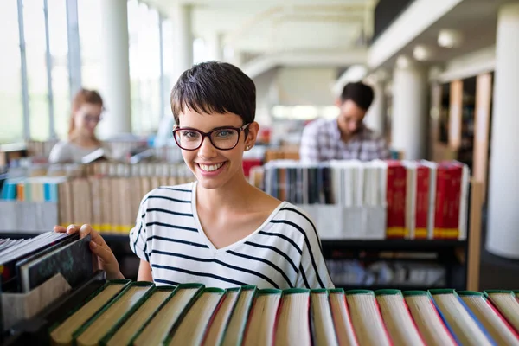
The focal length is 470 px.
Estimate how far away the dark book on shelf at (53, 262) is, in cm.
76.8
